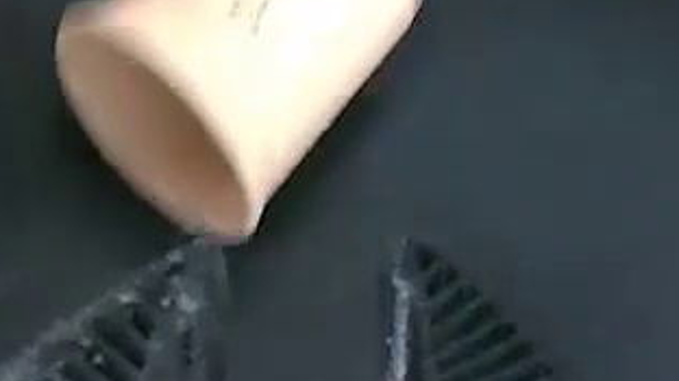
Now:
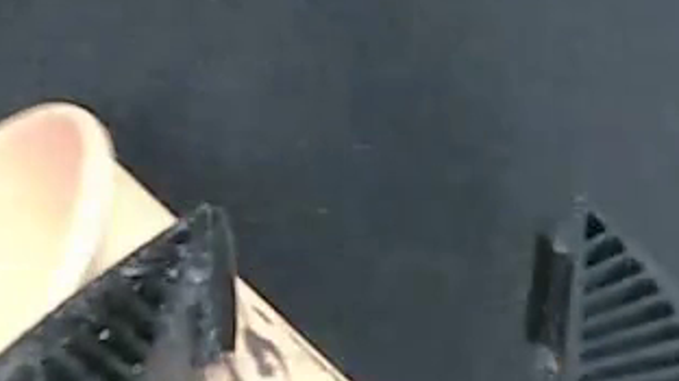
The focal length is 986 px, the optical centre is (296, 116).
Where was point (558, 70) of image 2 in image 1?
out of view
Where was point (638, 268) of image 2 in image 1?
on the gripper
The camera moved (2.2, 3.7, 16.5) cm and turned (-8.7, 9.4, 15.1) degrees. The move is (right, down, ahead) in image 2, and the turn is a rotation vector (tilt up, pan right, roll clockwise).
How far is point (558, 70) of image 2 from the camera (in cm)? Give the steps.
Same point in image 1: out of view, so can't triangulate
Estimated depth ≈ 29.7 cm
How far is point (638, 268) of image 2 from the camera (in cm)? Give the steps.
Same point in image 1: it moves with the camera, so can't triangulate
Estimated depth ≈ 11.5 cm
